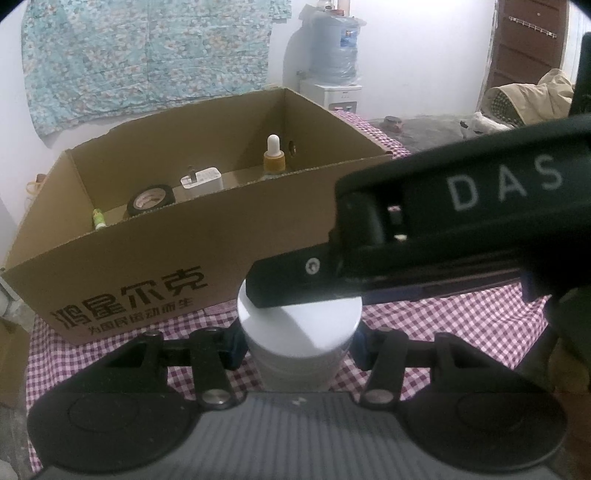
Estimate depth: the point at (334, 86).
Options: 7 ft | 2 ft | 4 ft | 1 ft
4 ft
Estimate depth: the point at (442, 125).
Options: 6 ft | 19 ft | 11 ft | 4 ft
6 ft
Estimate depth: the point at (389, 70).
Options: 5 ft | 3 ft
5 ft
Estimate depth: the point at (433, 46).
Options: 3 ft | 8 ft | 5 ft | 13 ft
5 ft
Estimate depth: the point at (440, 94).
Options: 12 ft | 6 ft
6 ft
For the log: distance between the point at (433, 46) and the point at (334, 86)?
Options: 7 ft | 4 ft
4 ft
